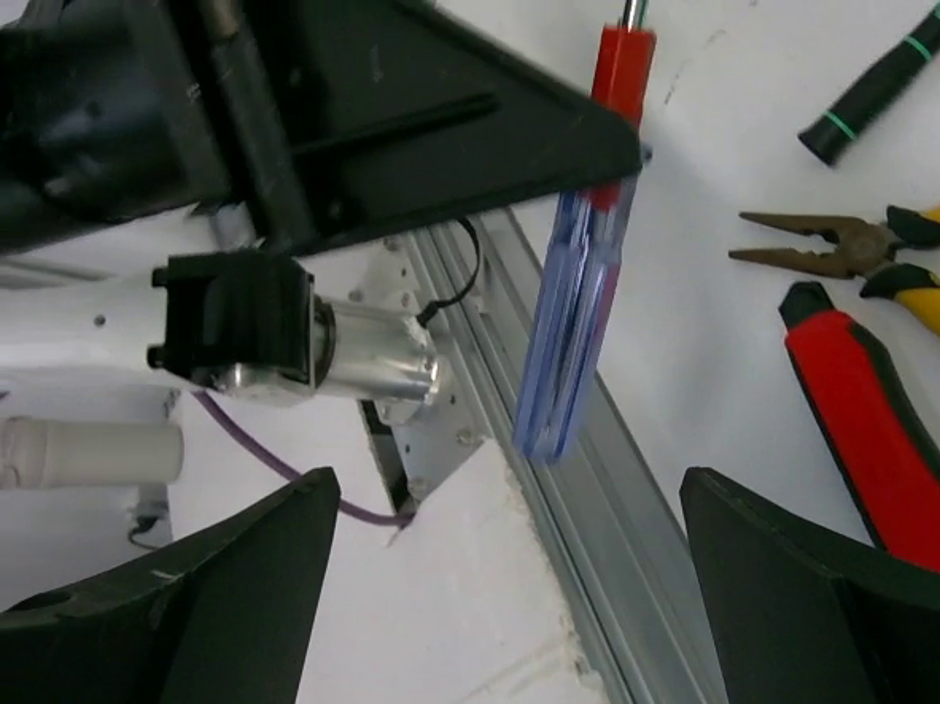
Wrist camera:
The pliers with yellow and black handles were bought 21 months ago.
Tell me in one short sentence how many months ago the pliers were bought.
The pliers were bought 21 months ago.
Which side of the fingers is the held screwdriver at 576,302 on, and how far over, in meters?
right 0.02
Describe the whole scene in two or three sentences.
Several hand tools lie on a white surface at the right, including pliers with yellow and black handles, a red and black tool and a black handle with green bands. A black mechanical part at the top reaches over to a screwdriver with a red and clear blue handle. A metal rail runs diagonally through the view, with a white and silver arm-like piece of equipment and a purple cable to its left.
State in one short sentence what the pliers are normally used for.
Pliers are normally used for gripping, bending or cutting things such as wire.
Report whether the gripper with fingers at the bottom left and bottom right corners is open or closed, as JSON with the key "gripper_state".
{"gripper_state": "open"}
